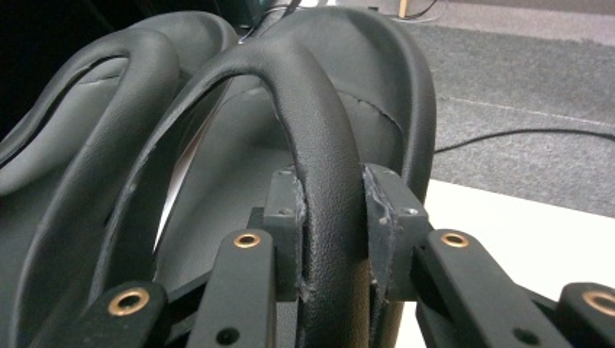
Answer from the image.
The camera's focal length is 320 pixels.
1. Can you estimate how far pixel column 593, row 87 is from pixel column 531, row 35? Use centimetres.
30.6 cm
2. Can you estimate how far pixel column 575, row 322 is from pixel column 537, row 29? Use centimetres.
157.6 cm
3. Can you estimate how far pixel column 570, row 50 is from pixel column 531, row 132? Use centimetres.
41.9 cm
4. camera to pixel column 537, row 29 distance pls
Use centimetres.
123.4 cm
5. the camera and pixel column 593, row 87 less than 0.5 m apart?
No
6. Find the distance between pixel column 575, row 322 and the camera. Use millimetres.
56 mm
